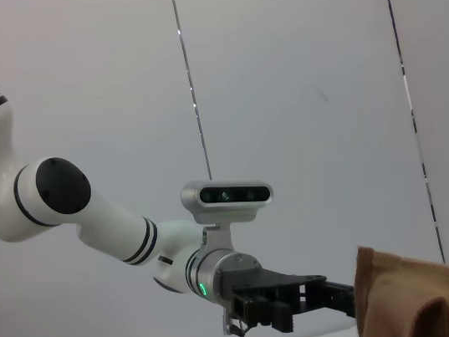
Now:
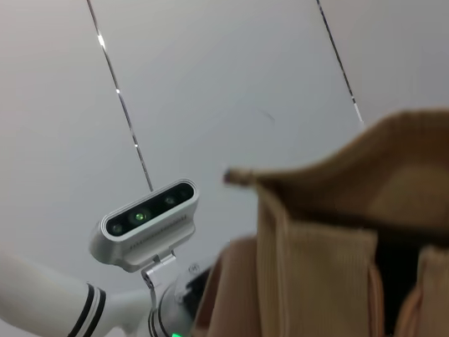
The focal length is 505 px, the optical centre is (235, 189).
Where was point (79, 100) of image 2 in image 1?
[150, 62]
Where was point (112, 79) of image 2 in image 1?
[181, 44]
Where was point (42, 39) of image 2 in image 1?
[121, 0]
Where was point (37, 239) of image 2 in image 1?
[101, 185]
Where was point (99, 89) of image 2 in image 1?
[169, 54]
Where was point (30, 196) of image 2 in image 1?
[99, 146]
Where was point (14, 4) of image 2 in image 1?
out of view
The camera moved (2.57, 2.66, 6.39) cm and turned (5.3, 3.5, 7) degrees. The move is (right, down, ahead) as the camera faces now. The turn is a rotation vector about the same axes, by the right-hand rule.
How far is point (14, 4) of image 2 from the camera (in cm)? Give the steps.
Same point in image 1: out of view, so can't triangulate
Depth by eye ~ 77.6 cm
